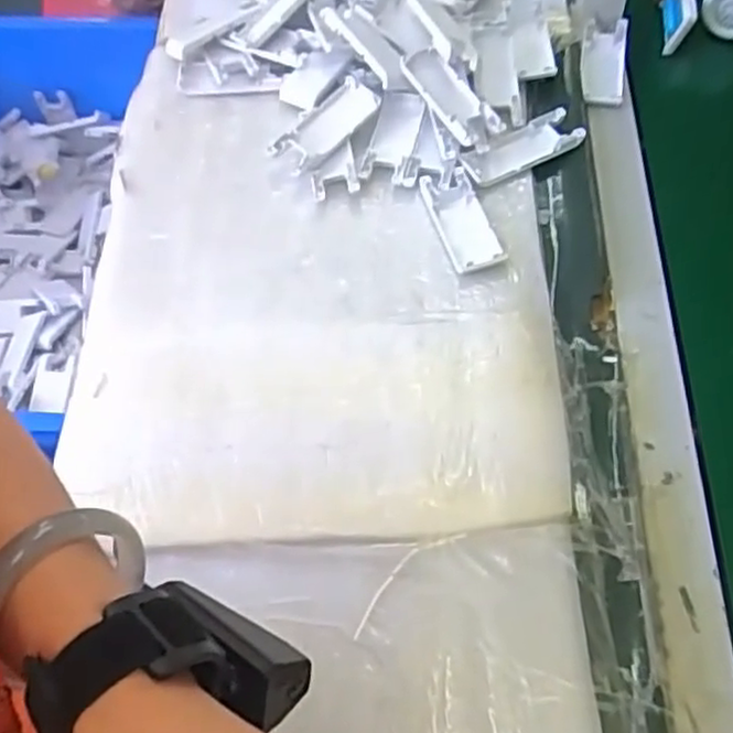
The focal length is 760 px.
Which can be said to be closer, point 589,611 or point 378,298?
point 589,611

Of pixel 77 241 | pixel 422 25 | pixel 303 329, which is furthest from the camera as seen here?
pixel 77 241

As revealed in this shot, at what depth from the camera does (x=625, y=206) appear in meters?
0.638

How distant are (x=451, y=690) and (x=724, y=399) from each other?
0.585 metres

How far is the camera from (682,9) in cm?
73.2

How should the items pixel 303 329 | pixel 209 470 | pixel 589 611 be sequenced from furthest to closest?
pixel 303 329 → pixel 209 470 → pixel 589 611

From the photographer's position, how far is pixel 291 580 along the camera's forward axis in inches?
19.00

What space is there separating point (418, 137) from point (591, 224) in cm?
16.6

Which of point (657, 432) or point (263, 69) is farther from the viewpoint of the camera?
point (263, 69)

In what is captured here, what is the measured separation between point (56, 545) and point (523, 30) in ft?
2.191

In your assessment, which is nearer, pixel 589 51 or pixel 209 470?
pixel 209 470

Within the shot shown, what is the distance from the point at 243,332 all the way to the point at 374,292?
10.5 cm

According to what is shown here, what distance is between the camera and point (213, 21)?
75.2 centimetres

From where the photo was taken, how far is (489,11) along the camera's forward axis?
75.6 centimetres

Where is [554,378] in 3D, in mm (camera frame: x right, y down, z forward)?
(137, 9, 552)

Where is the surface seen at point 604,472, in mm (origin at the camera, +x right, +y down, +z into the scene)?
(162, 72, 514)

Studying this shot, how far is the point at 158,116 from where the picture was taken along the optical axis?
2.335 ft

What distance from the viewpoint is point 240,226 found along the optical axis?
0.631 meters

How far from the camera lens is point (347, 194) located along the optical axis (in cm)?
65.0

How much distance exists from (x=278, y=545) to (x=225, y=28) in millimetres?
510

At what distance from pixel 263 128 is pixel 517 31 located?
26.6 cm

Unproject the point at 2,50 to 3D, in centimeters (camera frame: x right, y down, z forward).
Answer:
(-43.7, -37.9, 93.0)

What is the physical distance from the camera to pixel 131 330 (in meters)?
0.573
